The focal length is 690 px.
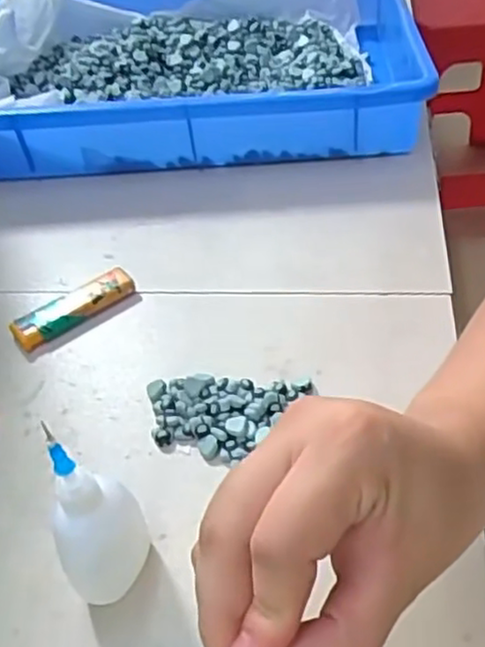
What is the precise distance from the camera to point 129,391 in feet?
1.332

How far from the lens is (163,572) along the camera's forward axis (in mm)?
329

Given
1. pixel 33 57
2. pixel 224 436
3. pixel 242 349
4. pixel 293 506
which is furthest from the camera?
pixel 33 57

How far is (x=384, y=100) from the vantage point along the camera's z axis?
49.9 cm

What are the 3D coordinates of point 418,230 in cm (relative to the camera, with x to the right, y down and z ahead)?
(12.2, -6.4, 47.6)

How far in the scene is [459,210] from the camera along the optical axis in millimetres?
1610

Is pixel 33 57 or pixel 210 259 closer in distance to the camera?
pixel 210 259

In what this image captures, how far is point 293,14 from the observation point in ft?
2.182

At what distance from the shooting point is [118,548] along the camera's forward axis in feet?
0.956

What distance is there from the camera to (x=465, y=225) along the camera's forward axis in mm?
1644

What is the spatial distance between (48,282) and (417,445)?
0.335m

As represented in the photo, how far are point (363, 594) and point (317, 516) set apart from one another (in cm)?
3.4

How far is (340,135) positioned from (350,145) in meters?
0.015

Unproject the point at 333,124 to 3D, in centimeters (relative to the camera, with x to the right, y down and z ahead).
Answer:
(6.8, -14.6, 51.9)

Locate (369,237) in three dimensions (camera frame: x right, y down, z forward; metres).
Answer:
(0.088, -0.059, 0.477)

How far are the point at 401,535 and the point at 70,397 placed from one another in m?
0.261

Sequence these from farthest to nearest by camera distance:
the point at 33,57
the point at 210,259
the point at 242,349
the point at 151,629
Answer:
the point at 33,57 > the point at 210,259 > the point at 242,349 > the point at 151,629

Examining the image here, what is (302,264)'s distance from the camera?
46.6 centimetres

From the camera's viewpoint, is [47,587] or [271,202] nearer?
[47,587]

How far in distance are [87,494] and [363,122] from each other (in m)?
0.356

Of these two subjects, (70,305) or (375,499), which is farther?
(70,305)

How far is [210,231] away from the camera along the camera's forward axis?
1.657 ft

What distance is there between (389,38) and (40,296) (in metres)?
0.428
